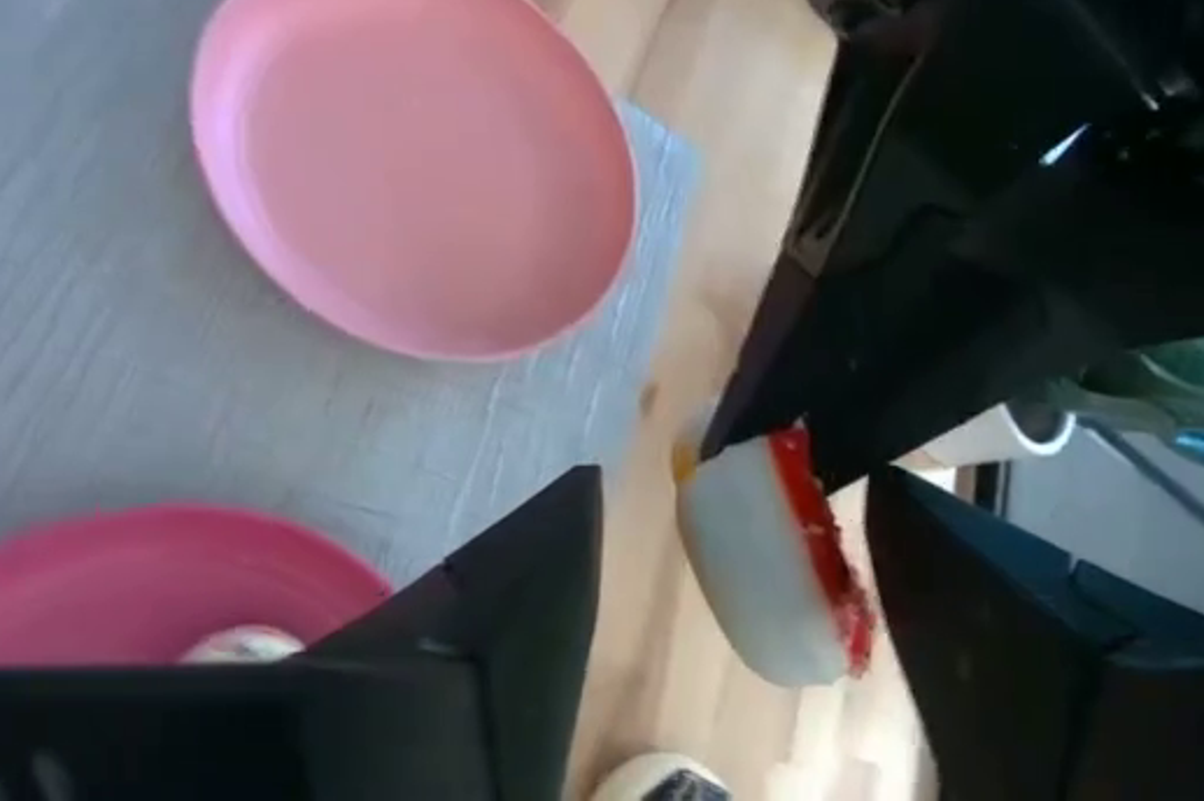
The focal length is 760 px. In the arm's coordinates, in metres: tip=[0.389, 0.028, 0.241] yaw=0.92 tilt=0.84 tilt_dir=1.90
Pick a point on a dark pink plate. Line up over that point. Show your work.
Dark pink plate: pixel (105, 590)
Going straight down, the gripper lands at: (753, 512)
Offset right in the image ~ -0.092 m
Offset up in the image ~ -0.007 m
Image right, in the arm's axes = (cos(yaw), sin(yaw)) = (cos(0.92), sin(0.92)) = (0.606, 0.796)
Image up, in the arm's axes = (-sin(yaw), cos(yaw)) = (-0.796, 0.606)
Move = offset right * image right + offset up * image up = -0.092 * (0.606, 0.796) + (-0.007) * (-0.796, 0.606) = (-0.050, -0.077) m
Goal = tip + move = (0.389, 0.028) + (-0.050, -0.077) = (0.339, -0.049) m
Length of the move = sqrt((-0.050)**2 + (-0.077)**2) = 0.092 m
Lined up before moving (within 0.02 m)? 0.092 >= 0.02, so no
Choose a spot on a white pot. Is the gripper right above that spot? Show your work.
White pot: pixel (990, 438)
Going straight down, the gripper lands at: (753, 512)
Offset right in the image ~ 0.359 m
Offset up in the image ~ 0.098 m
Image right, in the arm's axes = (cos(yaw), sin(yaw)) = (cos(0.92), sin(0.92)) = (0.606, 0.796)
Image up, in the arm's axes = (-sin(yaw), cos(yaw)) = (-0.796, 0.606)
Move = offset right * image right + offset up * image up = 0.359 * (0.606, 0.796) + 0.098 * (-0.796, 0.606) = (0.140, 0.345) m
Goal = tip + move = (0.389, 0.028) + (0.140, 0.345) = (0.529, 0.373) m
Length of the move = sqrt(0.140**2 + 0.345**2) = 0.372 m
Lined up (within 0.02 m)? 0.372 >= 0.02, so no
